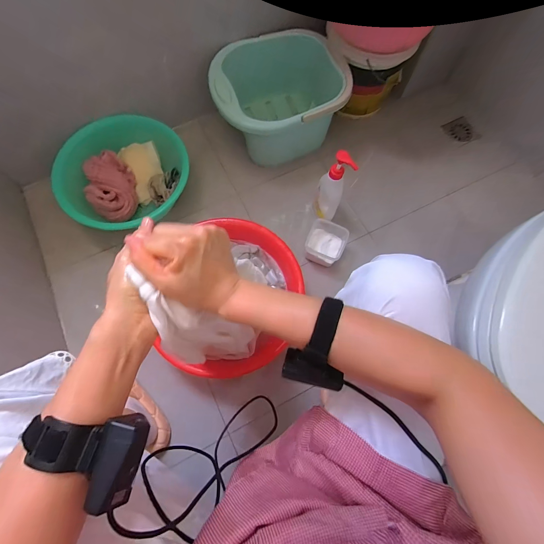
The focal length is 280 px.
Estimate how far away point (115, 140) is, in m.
0.748
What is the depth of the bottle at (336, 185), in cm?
76.9
